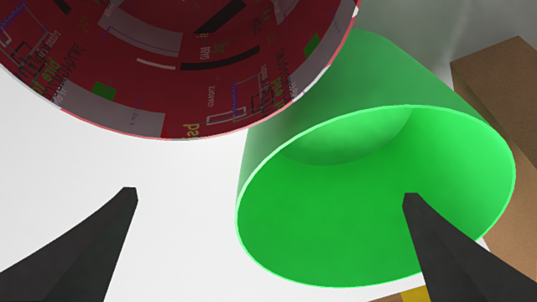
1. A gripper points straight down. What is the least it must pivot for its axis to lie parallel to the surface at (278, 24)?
approximately 0 deg
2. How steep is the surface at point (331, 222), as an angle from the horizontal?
approximately 81 deg
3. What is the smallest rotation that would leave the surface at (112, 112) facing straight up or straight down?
approximately 90 deg
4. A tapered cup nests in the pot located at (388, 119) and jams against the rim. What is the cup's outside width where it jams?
approximately 13.4 centimetres
